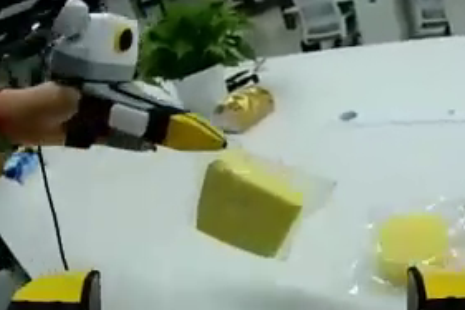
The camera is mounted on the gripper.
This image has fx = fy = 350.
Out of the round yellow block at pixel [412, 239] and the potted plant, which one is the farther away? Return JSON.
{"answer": "potted plant"}

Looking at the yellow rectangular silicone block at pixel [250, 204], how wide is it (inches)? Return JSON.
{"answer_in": 3.2}

